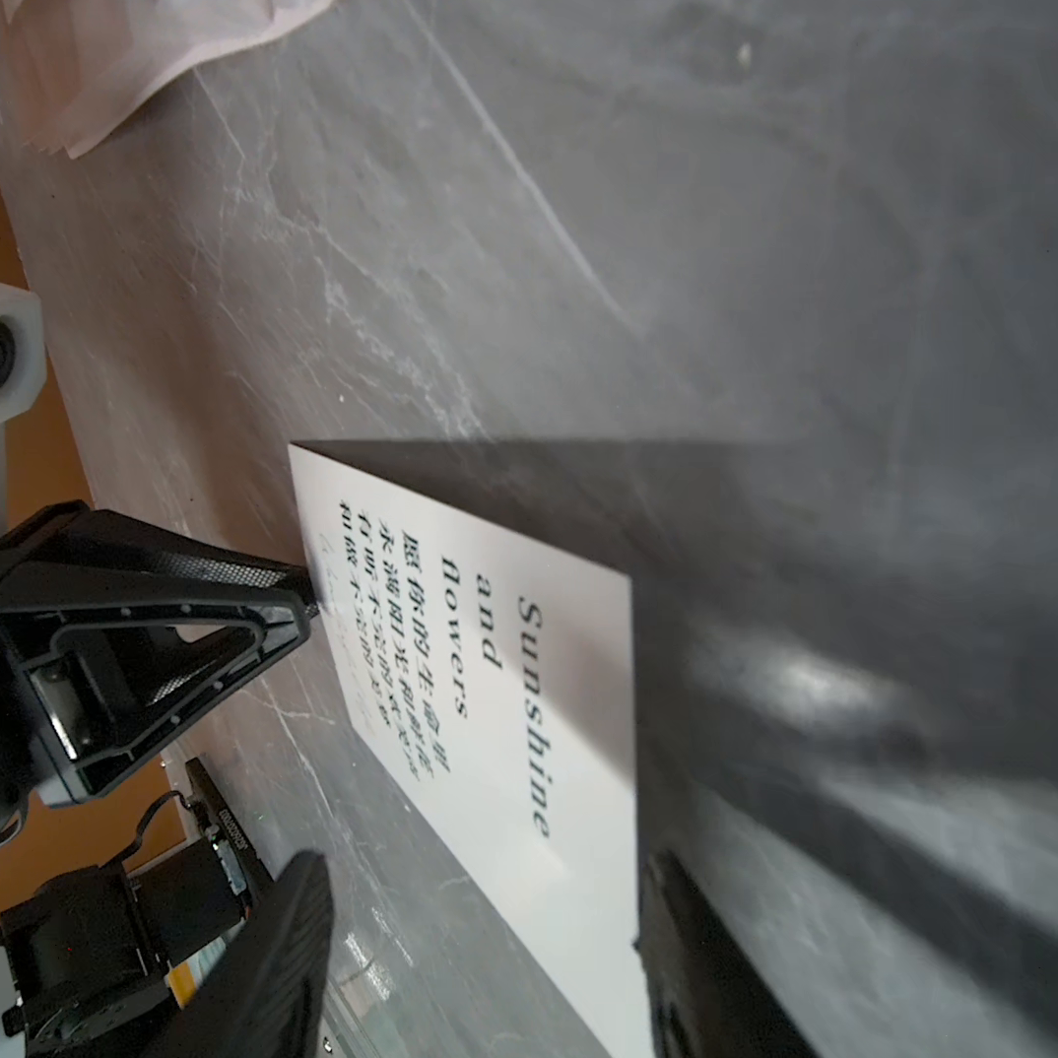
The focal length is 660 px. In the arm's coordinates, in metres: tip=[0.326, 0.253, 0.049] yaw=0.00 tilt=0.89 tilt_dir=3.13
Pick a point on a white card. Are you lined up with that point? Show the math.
White card: pixel (476, 628)
Where the gripper would land if lowered vertically: (646, 760)
Gap right in the image ≈ -0.046 m
Gap up in the image ≈ 0.001 m
Image right, in the arm's axes = (cos(yaw), sin(yaw)) = (cos(0.00), sin(0.00)) = (1.000, 0.000)
Image up, in the arm's axes = (-sin(yaw), cos(yaw)) = (0.000, 1.000)
Move = gap right × image right + gap up × image up = -0.046 × (1.000, 0.000) + 0.001 × (0.000, 1.000) = (-0.046, 0.001) m
Target = tip + move = (0.326, 0.253) + (-0.046, 0.001) = (0.280, 0.254) m
Distance to move = √((-0.046)² + 0.001²) = 0.046 m
Lined up (within 0.02 m)? 0.046 ≥ 0.02, so no
